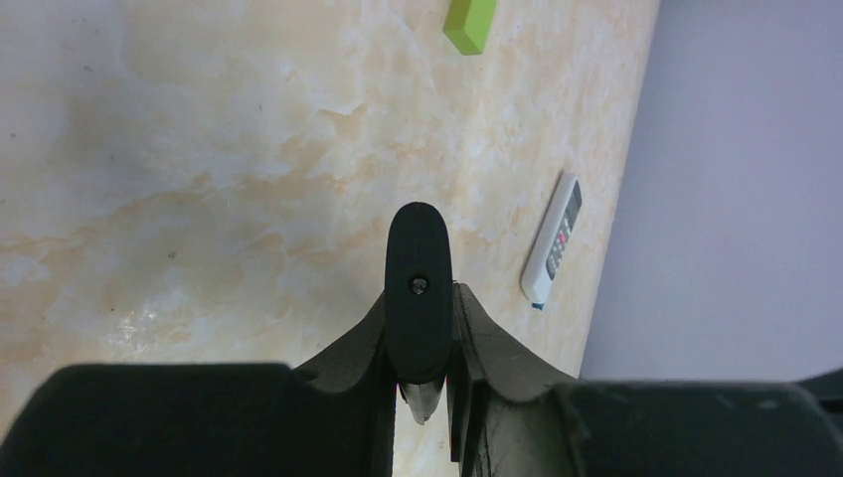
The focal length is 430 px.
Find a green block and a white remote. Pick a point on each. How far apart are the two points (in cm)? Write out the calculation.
Green block: pixel (475, 20), depth ≈ 23.4 cm
White remote: pixel (566, 201), depth ≈ 42.8 cm
Offset across the image ≈ 13.8 cm
Depth offset = 42.8 − 23.4 = 19.4 cm
Distance = √(offset across the image² + depth offset²) = √(13.8² + 19.4²) = 23.8 cm
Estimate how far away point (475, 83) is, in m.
0.272
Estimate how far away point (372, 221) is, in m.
0.217
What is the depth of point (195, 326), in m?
0.151
